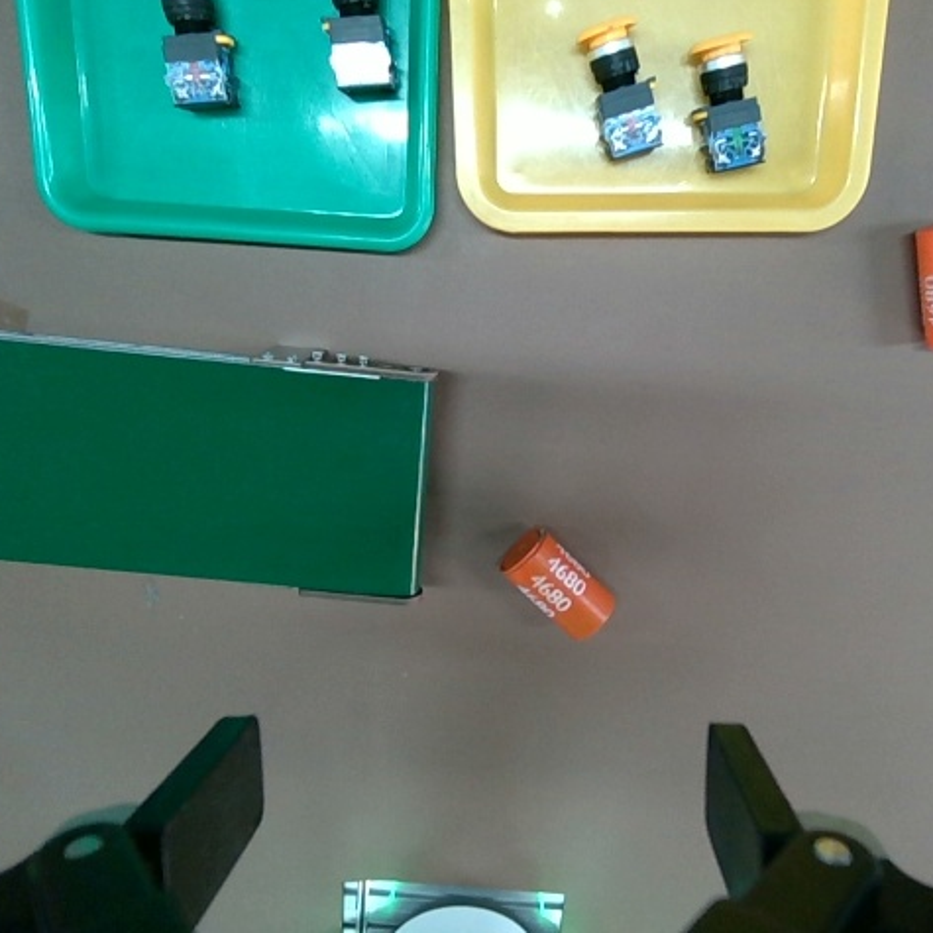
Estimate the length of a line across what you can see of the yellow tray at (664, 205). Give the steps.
True size ≈ 26.5 cm
Edge pixels: (456, 112), (877, 112)
Apparent size = 877 − 456 = 421 px
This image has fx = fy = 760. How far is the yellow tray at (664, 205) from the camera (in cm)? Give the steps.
Distance from the camera = focal length × true size ÷ apparent size = 760 × 26.5 ÷ 421 = 47.8 cm
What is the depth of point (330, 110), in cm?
49.3
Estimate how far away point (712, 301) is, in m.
0.530
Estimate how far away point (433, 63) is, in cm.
46.8
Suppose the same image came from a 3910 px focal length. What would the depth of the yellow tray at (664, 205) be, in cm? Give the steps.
Distance from the camera = focal length × true size ÷ apparent size = 3910 × 26.5 ÷ 421 = 246.1 cm
